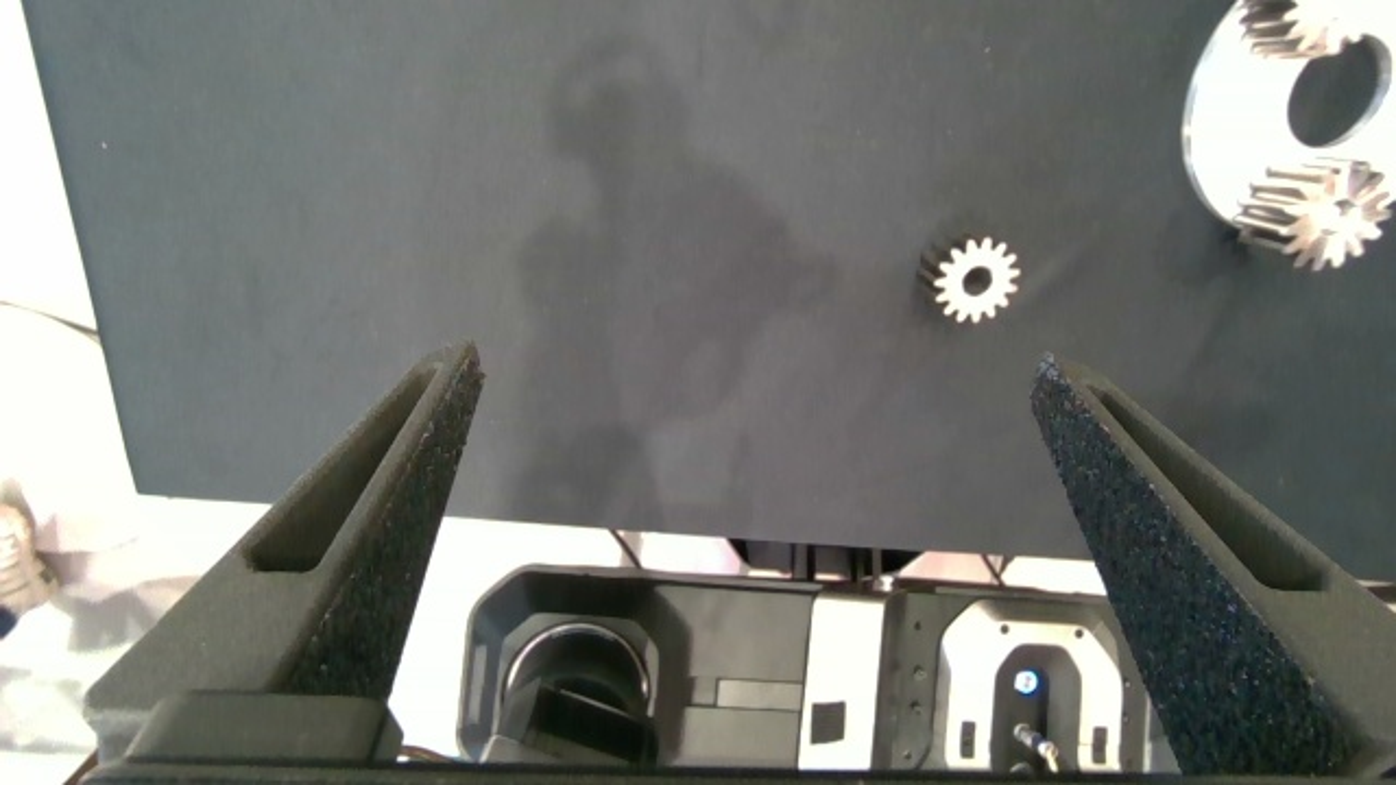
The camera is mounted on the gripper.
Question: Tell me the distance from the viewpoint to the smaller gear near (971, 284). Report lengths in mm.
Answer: 355 mm

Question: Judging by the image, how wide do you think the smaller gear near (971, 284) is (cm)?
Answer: 4.1 cm

